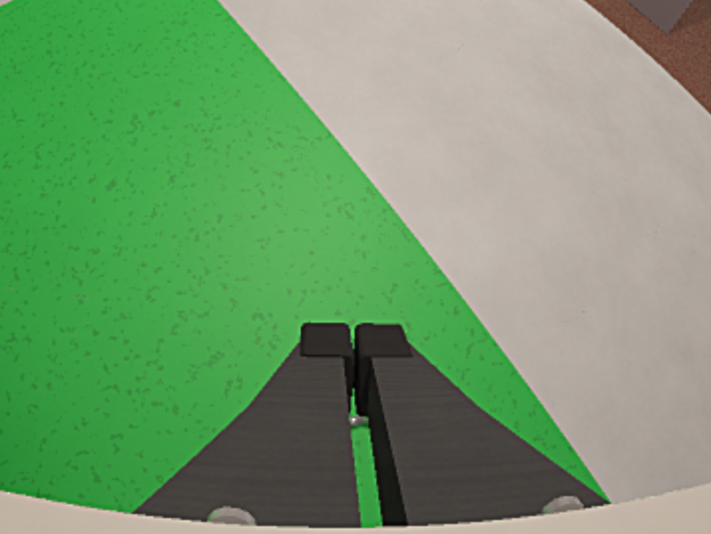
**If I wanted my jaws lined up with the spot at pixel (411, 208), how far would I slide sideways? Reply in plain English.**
Something like 4.2 cm right.

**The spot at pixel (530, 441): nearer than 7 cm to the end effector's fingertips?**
no

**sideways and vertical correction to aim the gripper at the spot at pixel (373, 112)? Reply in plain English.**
2.6 cm right and 4.8 cm up to line up with the spot at pixel (373, 112).

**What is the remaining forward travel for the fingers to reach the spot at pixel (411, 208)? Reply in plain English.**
Approx. 16.1 cm.

